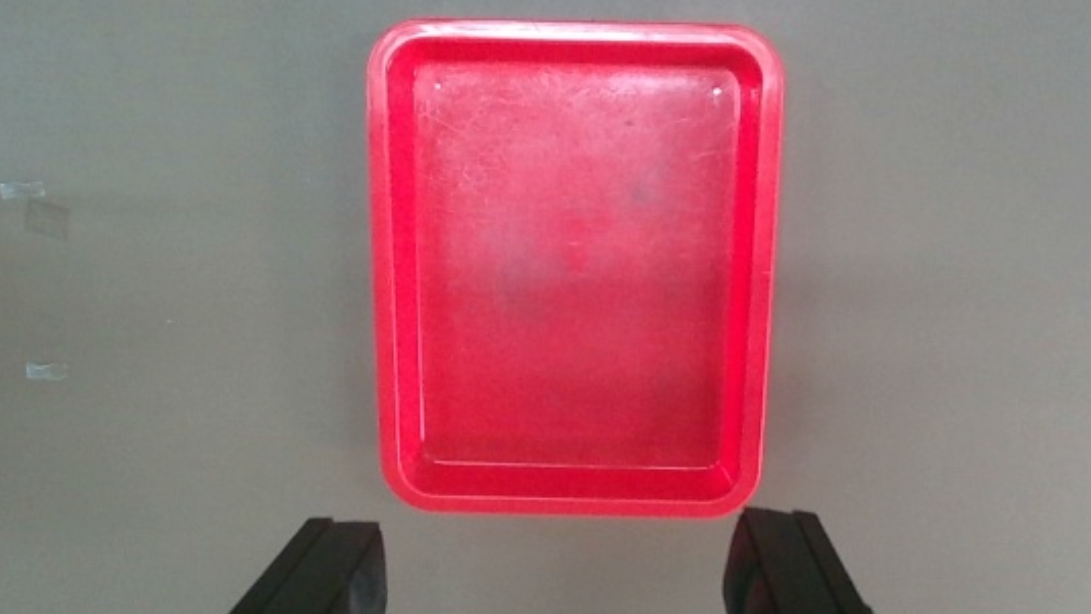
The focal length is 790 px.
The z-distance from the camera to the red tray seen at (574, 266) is 55 cm.
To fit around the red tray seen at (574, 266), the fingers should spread 27 cm.
